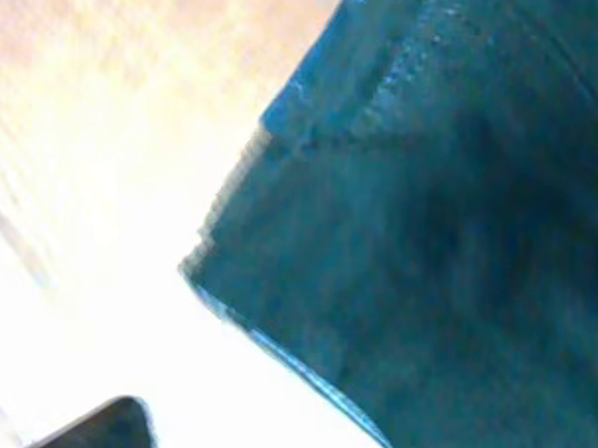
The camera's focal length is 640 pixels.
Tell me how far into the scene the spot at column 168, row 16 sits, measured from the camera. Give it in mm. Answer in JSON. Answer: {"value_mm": 286}
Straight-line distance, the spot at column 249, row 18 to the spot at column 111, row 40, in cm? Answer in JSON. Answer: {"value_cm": 6.8}
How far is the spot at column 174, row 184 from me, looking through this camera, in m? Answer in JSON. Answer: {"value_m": 0.279}
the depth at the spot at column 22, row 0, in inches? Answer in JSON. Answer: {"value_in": 12.7}
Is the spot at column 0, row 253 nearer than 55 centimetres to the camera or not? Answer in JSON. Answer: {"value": true}
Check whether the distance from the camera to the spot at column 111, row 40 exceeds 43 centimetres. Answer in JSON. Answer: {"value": false}
